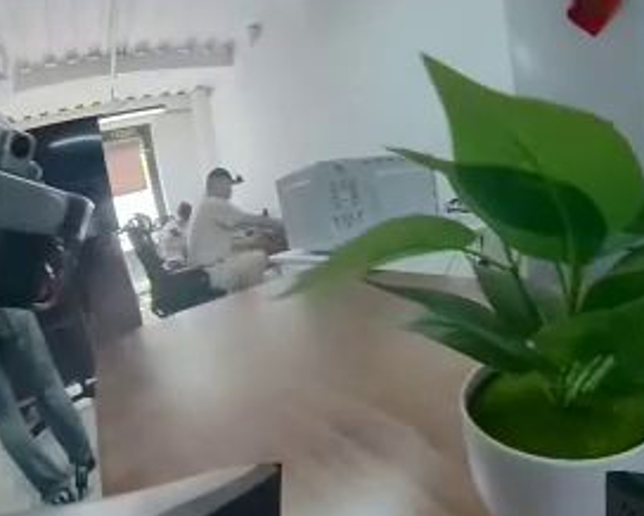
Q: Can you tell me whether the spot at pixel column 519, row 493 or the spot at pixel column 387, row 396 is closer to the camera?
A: the spot at pixel column 519, row 493
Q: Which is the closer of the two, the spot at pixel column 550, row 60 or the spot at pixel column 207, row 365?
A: the spot at pixel column 207, row 365
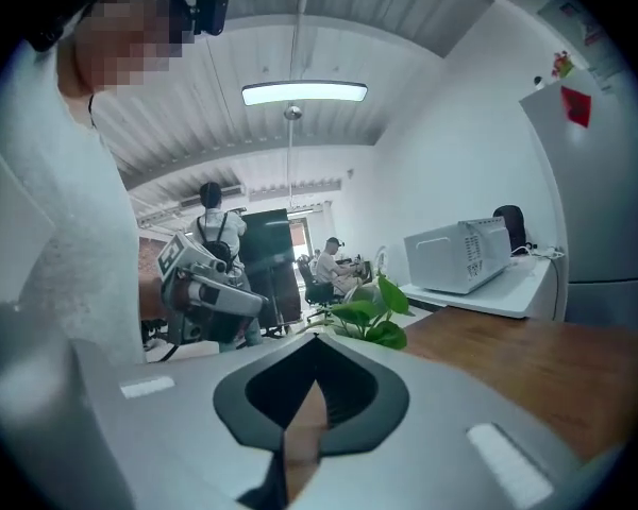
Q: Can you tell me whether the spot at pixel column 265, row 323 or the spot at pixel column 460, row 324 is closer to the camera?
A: the spot at pixel column 460, row 324
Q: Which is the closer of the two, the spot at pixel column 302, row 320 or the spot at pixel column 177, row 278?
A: the spot at pixel column 177, row 278
